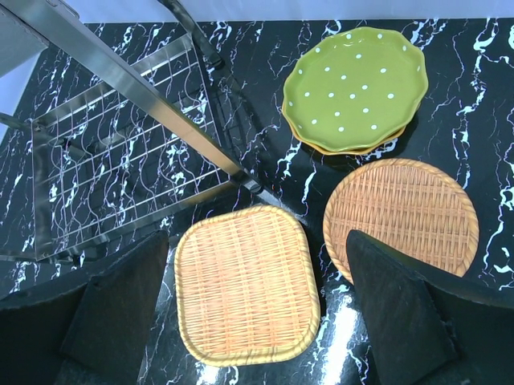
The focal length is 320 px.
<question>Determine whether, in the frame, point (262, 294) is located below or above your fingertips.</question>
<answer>Below.</answer>
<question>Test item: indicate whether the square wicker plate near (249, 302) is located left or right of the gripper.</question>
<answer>Left.</answer>
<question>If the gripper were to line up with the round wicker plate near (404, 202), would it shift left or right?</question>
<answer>Right.</answer>
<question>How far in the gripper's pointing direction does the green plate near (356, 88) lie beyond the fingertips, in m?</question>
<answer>0.322m.</answer>
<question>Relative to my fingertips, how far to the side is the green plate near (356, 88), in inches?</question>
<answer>Right: 5.5in.</answer>
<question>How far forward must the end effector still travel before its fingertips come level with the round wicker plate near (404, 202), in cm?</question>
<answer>16.6cm.</answer>
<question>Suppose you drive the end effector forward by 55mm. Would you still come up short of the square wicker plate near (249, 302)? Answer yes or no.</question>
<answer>Yes.</answer>
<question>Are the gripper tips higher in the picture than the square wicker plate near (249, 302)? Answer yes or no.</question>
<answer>Yes.</answer>
